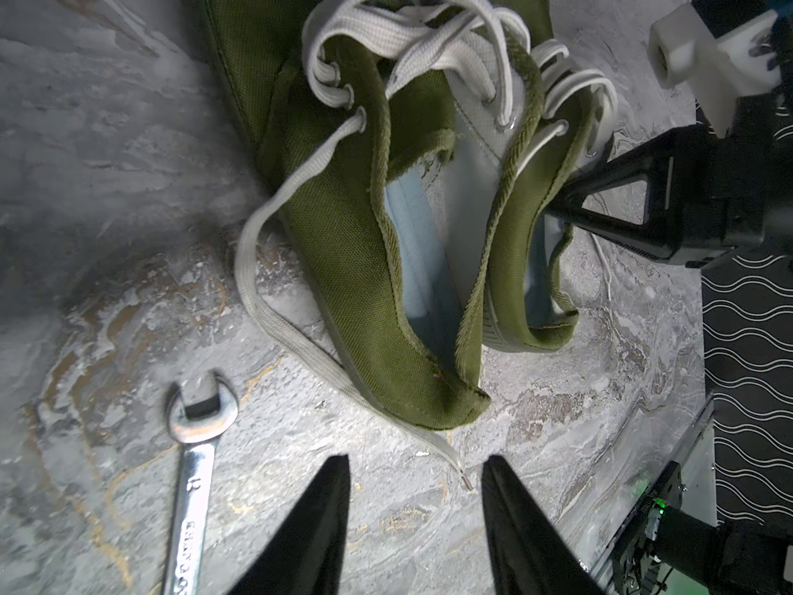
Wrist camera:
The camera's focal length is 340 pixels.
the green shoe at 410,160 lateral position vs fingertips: 0.3 centimetres left
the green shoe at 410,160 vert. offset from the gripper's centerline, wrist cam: 7.1 centimetres up
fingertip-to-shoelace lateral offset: 0.7 centimetres left
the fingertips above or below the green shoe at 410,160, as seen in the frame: below
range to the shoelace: 11.5 centimetres
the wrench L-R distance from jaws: 9.6 centimetres left
